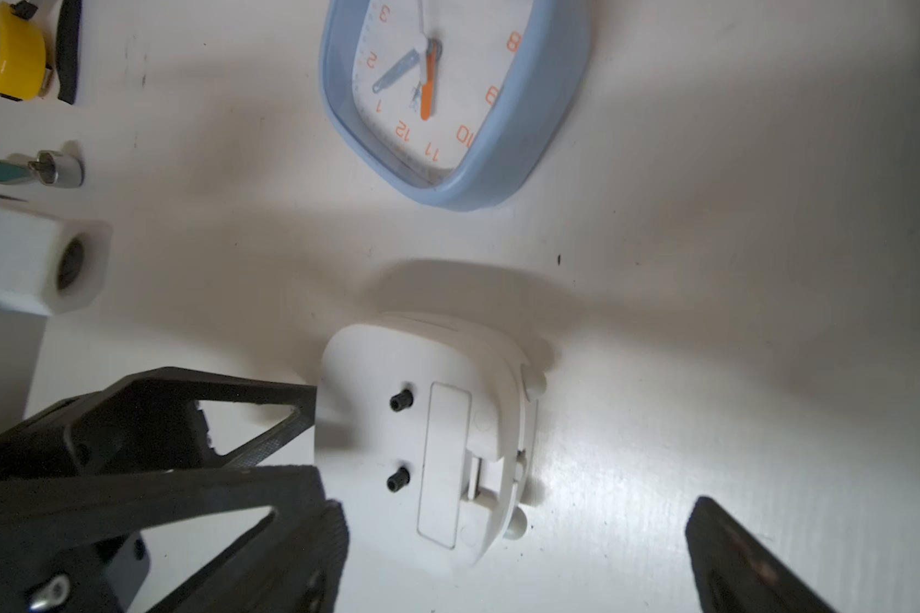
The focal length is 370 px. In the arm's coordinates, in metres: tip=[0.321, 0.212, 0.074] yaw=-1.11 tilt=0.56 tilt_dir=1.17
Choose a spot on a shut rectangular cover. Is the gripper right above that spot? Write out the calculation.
Shut rectangular cover: at (443, 462)
Where the gripper would land: (570, 433)
Offset right in the picture ~ -0.041 m
Offset up in the picture ~ -0.006 m
Picture right, in the arm's axes = (cos(yaw), sin(yaw)) = (cos(-1.11), sin(-1.11)) = (0.445, -0.896)
Picture up, in the arm's axes = (-sin(yaw), cos(yaw)) = (0.896, 0.445)
Move = offset right * picture right + offset up * picture up = -0.041 * (0.445, -0.896) + (-0.006) * (0.896, 0.445) = (-0.024, 0.034) m
Target = tip + move = (0.321, 0.212) + (-0.024, 0.034) = (0.297, 0.246) m
Distance to move = sqrt((-0.024)**2 + 0.034**2) = 0.042 m
Lined up (within 0.02 m)? 0.042 >= 0.02, so no
